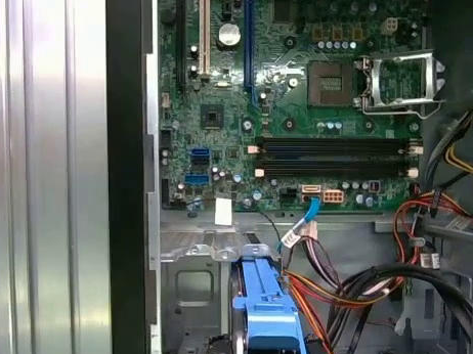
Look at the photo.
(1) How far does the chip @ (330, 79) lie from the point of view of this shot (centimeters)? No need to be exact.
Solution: Around 37 cm
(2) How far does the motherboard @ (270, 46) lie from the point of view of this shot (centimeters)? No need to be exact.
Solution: Around 37 cm
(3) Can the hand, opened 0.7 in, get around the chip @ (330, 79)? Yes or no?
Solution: No
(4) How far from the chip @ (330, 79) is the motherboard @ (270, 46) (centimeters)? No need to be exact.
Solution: Around 6 cm
